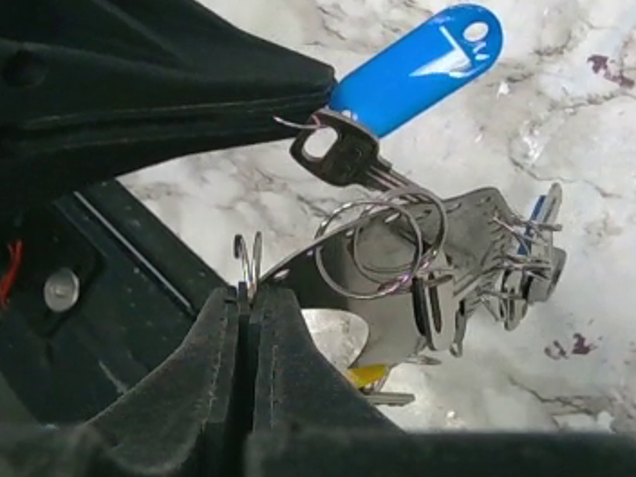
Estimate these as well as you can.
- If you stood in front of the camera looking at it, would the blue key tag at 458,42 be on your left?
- yes
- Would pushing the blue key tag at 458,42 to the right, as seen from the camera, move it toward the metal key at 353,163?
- no
